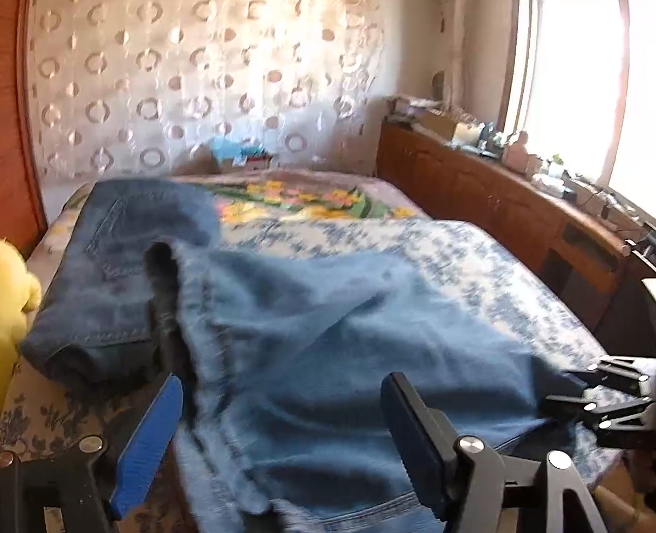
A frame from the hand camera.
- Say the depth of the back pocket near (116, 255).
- Around 0.271 m.
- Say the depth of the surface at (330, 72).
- Around 1.861 m.
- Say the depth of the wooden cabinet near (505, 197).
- Around 1.416 m.
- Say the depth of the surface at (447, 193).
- Around 1.753 m.
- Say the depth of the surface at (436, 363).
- Around 0.241 m.
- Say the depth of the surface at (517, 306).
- Around 0.389 m.
